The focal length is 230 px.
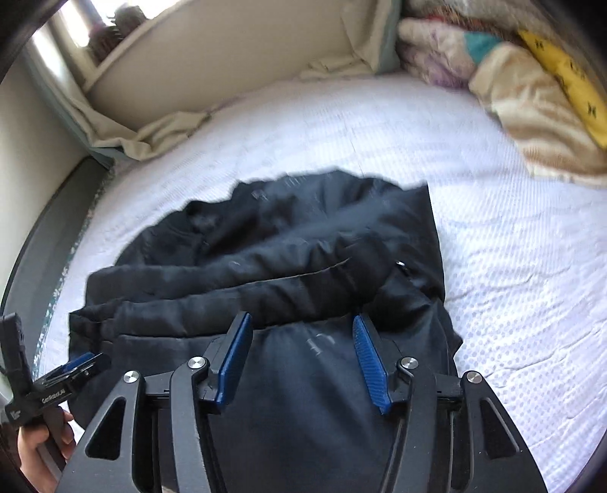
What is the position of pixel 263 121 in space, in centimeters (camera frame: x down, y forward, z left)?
(-33.9, 49.9, 9.0)

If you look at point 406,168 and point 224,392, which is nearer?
point 224,392

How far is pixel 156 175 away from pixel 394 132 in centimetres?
64.1

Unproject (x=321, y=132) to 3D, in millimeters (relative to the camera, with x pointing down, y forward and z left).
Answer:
(-225, 370, -37)

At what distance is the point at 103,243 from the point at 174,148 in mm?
385

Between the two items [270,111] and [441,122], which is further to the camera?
[270,111]

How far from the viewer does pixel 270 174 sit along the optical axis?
0.357m

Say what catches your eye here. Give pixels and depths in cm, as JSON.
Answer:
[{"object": "jacket", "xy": [288, 273], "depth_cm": 15.2}]

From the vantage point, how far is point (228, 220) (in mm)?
296

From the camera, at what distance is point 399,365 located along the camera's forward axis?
7.1cm

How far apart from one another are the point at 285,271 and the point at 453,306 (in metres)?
0.139

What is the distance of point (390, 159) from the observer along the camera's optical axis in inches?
10.84

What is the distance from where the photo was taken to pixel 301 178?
266 millimetres

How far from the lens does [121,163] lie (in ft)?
2.627

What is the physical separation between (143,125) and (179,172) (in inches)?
22.96

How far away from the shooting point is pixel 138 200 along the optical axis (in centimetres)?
53.8

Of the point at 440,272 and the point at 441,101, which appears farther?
the point at 441,101

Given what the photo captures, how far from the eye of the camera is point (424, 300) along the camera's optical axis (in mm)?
132
